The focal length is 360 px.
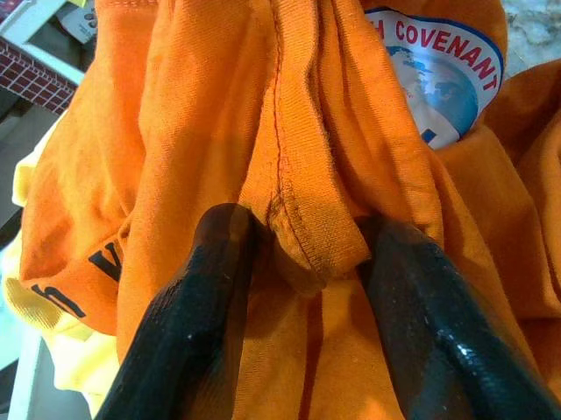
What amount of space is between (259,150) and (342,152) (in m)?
0.023

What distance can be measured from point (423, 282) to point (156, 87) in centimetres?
8.7

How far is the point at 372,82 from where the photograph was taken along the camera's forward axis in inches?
3.73

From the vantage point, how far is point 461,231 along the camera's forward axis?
0.334 feet

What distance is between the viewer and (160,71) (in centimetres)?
9.7

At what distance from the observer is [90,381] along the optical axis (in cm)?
20.6

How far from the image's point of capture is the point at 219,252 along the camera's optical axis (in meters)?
0.074

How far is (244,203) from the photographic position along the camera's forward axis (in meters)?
0.102

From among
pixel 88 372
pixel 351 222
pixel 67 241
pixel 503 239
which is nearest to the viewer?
pixel 351 222

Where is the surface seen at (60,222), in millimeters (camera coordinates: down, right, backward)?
(6, -100, -158)

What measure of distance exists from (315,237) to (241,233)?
1.8cm

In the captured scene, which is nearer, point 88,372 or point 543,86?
point 543,86

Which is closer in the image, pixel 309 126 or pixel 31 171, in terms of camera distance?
pixel 309 126

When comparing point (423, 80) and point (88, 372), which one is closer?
point (423, 80)

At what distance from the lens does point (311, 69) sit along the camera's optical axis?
90 millimetres

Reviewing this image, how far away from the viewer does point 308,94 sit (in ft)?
0.291

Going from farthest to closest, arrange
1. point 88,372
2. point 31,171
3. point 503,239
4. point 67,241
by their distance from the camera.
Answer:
1. point 31,171
2. point 88,372
3. point 67,241
4. point 503,239

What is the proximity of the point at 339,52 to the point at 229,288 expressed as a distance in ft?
0.226

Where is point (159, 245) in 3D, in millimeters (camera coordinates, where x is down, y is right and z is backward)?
(11, -36, -105)

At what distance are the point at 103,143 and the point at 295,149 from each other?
3.13 inches

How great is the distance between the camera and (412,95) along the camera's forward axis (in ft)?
0.406

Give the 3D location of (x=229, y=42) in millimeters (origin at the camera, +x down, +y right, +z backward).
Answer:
(-46, -14, -96)

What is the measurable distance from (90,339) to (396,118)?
20.4cm
